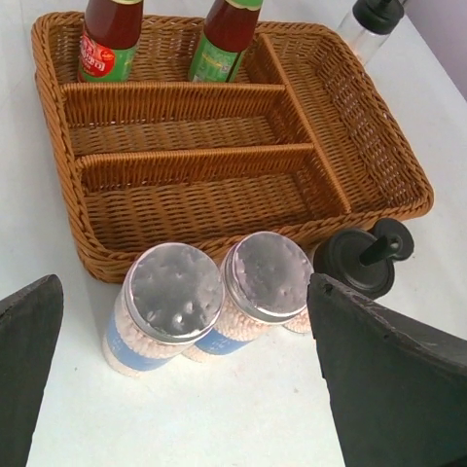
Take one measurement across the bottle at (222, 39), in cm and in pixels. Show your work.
Physical size ≈ 4.8 cm
Endpoints: (202, 32), (246, 47)
Size in pixels = √((246 − 202)² + (47 − 32)²) = 46 px
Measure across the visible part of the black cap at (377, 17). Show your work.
Physical size ≈ 6.0 cm
Endpoints: (355, 17), (401, 17)
Size in pixels = 401 − 355 = 46 px
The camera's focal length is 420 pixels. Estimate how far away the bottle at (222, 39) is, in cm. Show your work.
Depth = focal length × physical size / size in pixels = 420 × 4.8 / 46 = 43.8 cm
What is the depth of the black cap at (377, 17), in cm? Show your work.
Depth = focal length × physical size / size in pixels = 420 × 6.0 / 46 = 54.8 cm
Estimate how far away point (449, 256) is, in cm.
51.9
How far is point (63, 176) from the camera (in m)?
0.343
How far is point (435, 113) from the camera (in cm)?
65.0
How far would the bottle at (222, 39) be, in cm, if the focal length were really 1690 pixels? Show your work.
Depth = focal length × physical size / size in pixels = 1690 × 4.8 / 46 = 176.3 cm
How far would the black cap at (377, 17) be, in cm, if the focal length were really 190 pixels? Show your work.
Depth = focal length × physical size / size in pixels = 190 × 6.0 / 46 = 24.8 cm
